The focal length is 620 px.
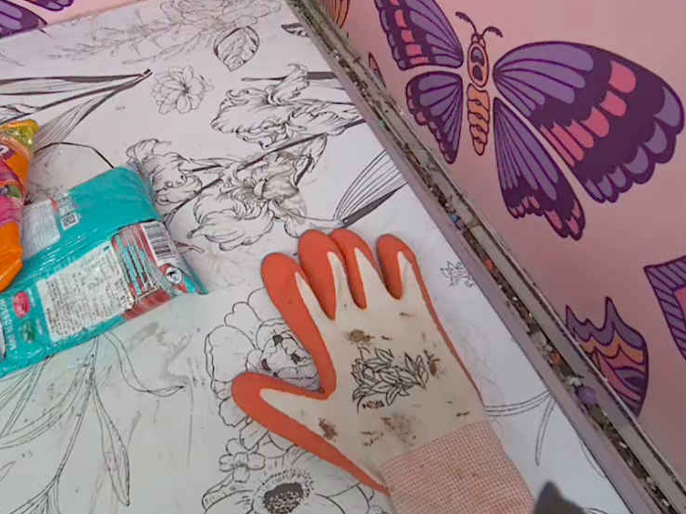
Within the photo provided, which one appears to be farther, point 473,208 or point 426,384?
point 473,208

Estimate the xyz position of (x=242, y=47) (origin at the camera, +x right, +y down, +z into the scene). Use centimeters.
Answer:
(-10.1, -19.5, 59.6)

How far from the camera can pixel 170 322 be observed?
16.66 inches

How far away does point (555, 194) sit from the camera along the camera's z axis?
45.1 centimetres

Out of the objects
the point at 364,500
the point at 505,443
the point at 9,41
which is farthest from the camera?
the point at 9,41

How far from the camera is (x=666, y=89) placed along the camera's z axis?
34.4cm

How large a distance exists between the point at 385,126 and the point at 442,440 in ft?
1.01

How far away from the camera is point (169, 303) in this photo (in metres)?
0.43

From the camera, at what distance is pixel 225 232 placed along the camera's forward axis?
46.7 centimetres

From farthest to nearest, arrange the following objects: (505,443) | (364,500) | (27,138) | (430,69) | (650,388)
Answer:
(430,69)
(27,138)
(650,388)
(505,443)
(364,500)

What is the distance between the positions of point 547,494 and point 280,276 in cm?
34.0

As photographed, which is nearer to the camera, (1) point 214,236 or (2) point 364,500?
(2) point 364,500

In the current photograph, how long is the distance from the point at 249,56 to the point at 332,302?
285 mm

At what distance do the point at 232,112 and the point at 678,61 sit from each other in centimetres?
33.3

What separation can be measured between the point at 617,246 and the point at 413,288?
12.1 centimetres

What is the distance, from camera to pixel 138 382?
398 millimetres

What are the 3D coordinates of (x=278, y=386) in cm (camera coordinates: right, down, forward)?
(-4.1, 7.1, 38.1)

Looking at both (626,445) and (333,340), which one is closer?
(333,340)

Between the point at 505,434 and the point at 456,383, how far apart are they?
0.129 ft

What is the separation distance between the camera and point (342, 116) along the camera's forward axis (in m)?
0.54

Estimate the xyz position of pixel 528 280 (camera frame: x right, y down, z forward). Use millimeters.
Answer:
(134, 14, 514)

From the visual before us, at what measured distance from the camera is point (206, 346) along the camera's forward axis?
1.360ft

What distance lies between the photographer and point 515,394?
1.351 feet
